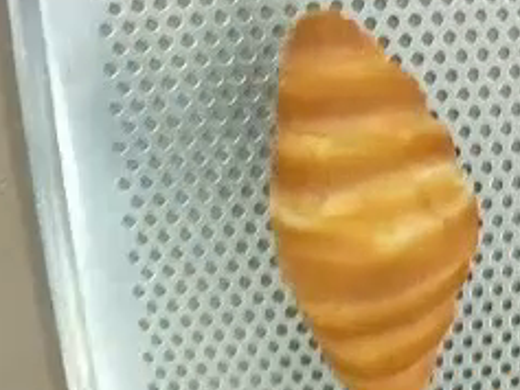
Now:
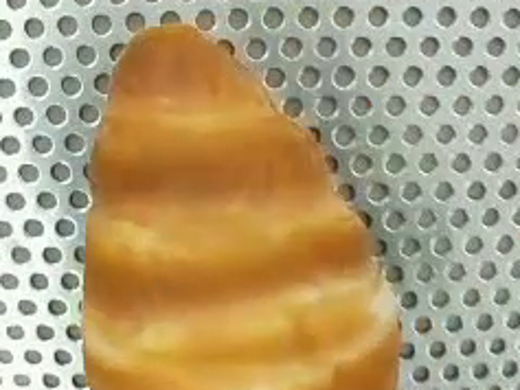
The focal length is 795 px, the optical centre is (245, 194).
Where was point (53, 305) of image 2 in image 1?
[236, 208]
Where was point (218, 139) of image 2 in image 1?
[364, 79]
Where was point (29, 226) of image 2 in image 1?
[218, 154]
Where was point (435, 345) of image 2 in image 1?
[495, 217]
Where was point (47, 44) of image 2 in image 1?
[229, 27]
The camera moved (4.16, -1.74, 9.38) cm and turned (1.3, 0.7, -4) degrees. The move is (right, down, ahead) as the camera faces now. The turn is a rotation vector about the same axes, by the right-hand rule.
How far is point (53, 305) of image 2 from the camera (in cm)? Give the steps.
Same point in image 1: (236, 208)
Lens distortion: small
Without the rotation = (236, 208) rotated by (-1.3, -0.7, 4) degrees = (225, 225)
Disparity in x = 225 - 53 = 172 px
Pixels from centre = 225 - 245 = -20 px
Depth = (focal length * move right - pixels from centre * move ahead) / disparity = (795 * 4.16 - (-20) * 9.38) / 172 = (3307.2 - (-187.6)) / 172 = 3494.8 / 172 = 20.3 cm
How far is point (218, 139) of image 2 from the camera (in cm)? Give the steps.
Same point in image 1: (364, 79)
Lens distortion: small
Without the rotation = (364, 79) rotated by (-1.3, -0.7, 4) degrees = (361, 106)
Disparity in x = 361 - 218 = 143 px
Pixels from centre = 361 - 245 = 116 px
Depth = (focal length * move right - pixels from centre * move ahead) / disparity = (795 * 4.16 - 116 * 9.38) / 143 = (3307.2 - 1088.08) / 143 = 2219.12 / 143 = 15.5 cm
